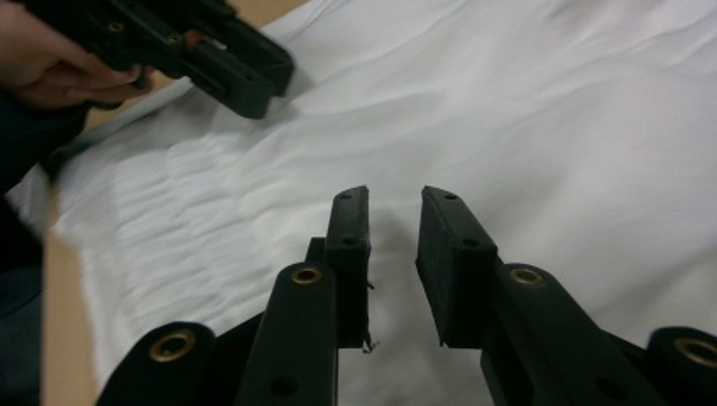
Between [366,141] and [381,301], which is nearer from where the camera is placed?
[381,301]

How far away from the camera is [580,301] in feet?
0.479

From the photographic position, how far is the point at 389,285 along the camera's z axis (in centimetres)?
17.1

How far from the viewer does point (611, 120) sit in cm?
19.5

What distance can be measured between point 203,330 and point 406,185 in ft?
0.513

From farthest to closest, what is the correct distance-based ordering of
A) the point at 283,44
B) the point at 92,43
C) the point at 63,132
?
the point at 283,44
the point at 63,132
the point at 92,43

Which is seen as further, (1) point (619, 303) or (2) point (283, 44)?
(2) point (283, 44)

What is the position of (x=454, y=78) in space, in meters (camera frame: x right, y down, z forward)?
(0.065, -0.083, 0.247)

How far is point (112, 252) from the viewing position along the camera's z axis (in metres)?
0.223

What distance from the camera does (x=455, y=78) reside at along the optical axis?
9.70 inches

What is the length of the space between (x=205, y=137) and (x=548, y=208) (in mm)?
233

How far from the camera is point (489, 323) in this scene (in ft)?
0.241

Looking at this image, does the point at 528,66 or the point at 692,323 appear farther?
the point at 528,66

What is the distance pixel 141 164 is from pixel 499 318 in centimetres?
27.9

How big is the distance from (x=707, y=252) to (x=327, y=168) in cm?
18.2

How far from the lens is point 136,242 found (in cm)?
21.8

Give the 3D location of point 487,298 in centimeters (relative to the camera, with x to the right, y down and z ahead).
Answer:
(2.6, 1.9, 7.3)

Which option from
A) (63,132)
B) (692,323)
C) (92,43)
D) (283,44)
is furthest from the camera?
(283,44)

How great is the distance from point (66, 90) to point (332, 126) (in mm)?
166

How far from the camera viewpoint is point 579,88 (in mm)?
215

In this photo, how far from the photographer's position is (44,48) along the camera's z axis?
19.0cm

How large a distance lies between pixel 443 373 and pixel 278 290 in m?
0.103

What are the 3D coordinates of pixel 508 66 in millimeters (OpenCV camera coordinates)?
(99, -90, 242)
